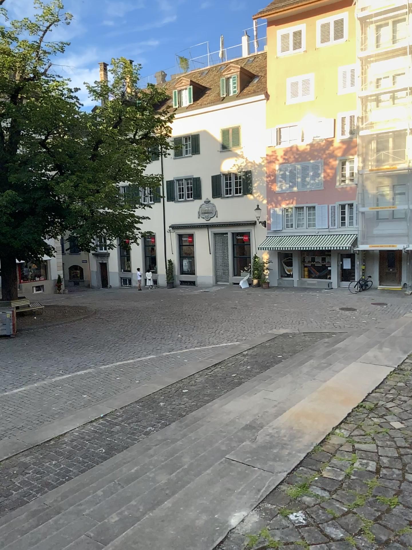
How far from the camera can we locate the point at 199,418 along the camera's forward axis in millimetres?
4188

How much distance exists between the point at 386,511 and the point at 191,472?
1.01 meters

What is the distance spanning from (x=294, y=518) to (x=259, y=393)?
2.43 m

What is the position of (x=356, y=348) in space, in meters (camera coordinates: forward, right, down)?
(4.55, 1.51, 0.79)

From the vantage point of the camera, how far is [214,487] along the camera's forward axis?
217 centimetres

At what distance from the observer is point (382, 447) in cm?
254

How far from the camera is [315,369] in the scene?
438 cm

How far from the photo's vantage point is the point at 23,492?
12.8 ft

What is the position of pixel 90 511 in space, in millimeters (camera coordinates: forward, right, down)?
(2488, -626, 1318)

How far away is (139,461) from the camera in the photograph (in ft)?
11.0

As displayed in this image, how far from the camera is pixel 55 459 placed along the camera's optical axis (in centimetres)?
477

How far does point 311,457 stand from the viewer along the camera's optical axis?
2428 mm

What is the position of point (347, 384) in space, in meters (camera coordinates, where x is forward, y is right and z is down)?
(3.40, 1.06, 0.86)

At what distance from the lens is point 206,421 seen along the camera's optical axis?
12.8 ft
